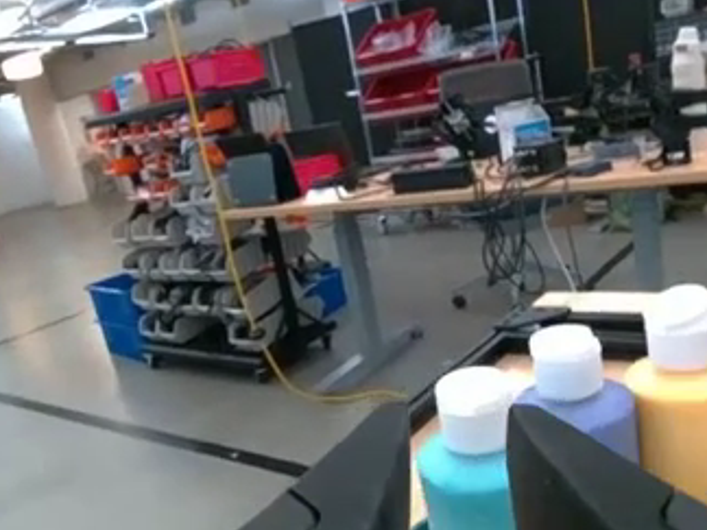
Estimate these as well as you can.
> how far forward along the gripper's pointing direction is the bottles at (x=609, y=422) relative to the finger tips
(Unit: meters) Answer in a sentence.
The gripper's remaining advance to be level with the bottles at (x=609, y=422) is 0.142 m.
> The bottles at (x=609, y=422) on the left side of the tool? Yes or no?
no
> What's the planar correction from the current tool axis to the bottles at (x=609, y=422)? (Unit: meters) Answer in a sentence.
To center the bottles at (x=609, y=422) on the tool axis, the gripper moves 0.070 m right and 0.073 m down.
